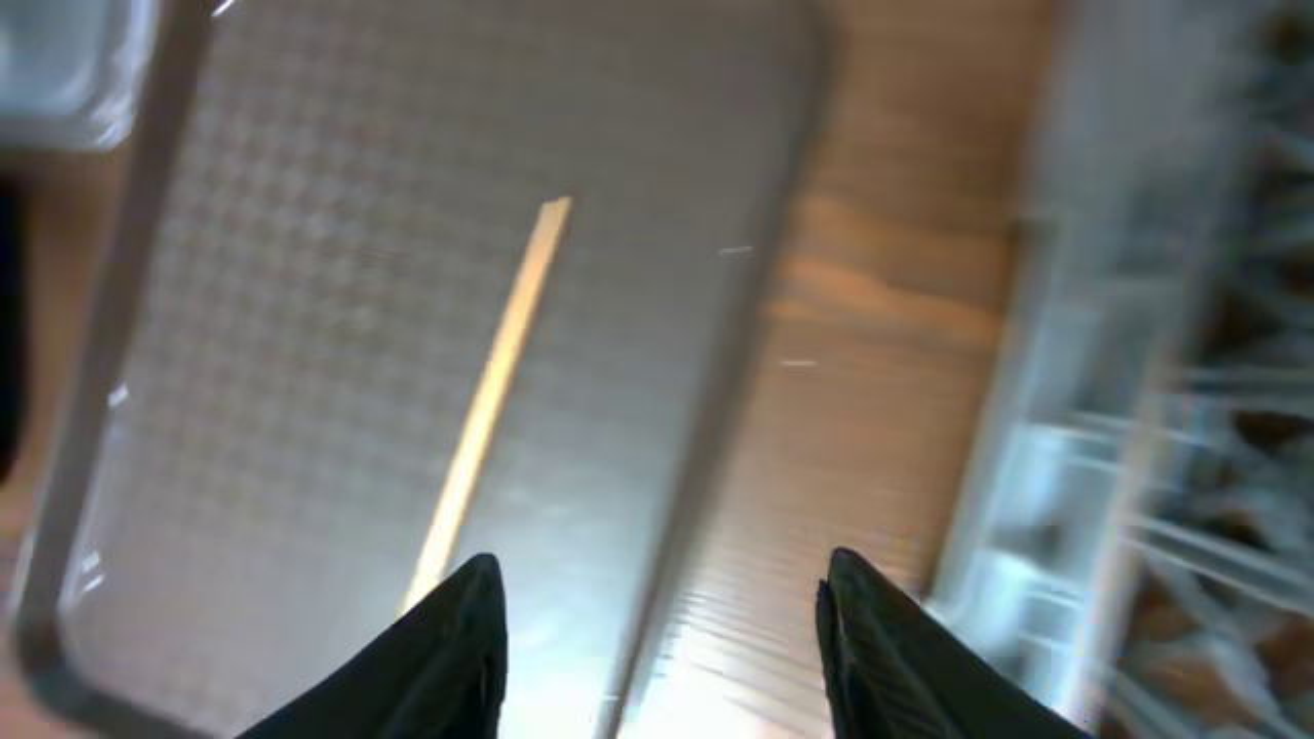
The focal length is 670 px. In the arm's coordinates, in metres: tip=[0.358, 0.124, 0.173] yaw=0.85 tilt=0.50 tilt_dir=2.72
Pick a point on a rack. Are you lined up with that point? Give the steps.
Rack: pixel (1109, 413)
Where the gripper would land: (723, 474)
Offset right in the picture ≈ 0.139 m
Offset up in the picture ≈ 0.026 m
Picture right, in the arm's axes = (cos(yaw), sin(yaw)) = (cos(0.85), sin(0.85)) = (0.660, 0.751)
Picture up, in the arm's axes = (-sin(yaw), cos(yaw)) = (-0.751, 0.660)
Move = offset right * picture right + offset up * picture up = 0.139 * (0.660, 0.751) + 0.026 * (-0.751, 0.660) = (0.072, 0.122) m
New position = tip + move = (0.358, 0.124) + (0.072, 0.122) = (0.430, 0.246) m
Length of the move = sqrt(0.072^2 + 0.122^2) = 0.142 m
Lined up (within 0.02 m)? 0.142 >= 0.02, so no
